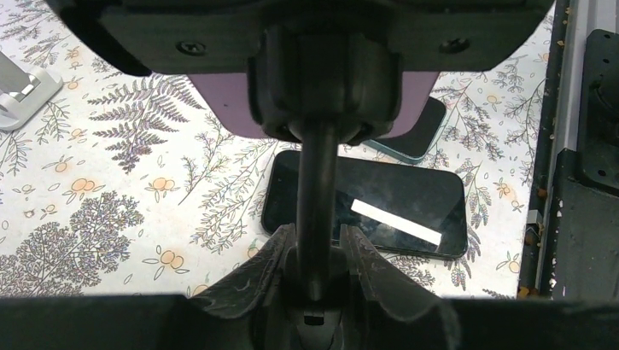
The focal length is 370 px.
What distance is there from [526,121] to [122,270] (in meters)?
0.346

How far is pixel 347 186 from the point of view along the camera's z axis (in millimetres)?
277

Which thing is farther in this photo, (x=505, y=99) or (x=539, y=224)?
(x=505, y=99)

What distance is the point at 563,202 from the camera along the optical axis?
0.274m

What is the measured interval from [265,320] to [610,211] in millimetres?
310

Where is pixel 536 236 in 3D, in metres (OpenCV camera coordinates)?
(0.171, 0.046, 0.265)

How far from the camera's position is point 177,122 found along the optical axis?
0.316m

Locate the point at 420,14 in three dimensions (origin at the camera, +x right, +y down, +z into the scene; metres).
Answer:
(0.018, -0.026, 0.060)

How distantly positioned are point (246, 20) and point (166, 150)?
0.260 metres

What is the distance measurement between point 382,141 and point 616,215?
18.9 cm

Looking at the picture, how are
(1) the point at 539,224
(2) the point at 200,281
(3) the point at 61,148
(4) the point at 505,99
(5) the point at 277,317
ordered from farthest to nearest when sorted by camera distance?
(4) the point at 505,99 > (3) the point at 61,148 > (1) the point at 539,224 > (2) the point at 200,281 > (5) the point at 277,317

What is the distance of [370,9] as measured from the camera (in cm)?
6.0

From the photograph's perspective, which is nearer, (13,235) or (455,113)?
(13,235)

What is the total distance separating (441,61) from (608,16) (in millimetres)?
469

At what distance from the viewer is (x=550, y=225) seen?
267 mm

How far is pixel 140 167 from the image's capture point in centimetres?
29.3

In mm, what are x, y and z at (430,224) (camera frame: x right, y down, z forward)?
(88, 36, 262)

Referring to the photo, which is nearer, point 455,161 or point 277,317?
point 277,317

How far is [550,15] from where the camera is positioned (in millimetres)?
403

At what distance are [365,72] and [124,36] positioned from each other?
0.043 m

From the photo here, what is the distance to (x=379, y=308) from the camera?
66mm

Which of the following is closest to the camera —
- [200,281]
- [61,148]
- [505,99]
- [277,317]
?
[277,317]

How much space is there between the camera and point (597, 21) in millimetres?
389
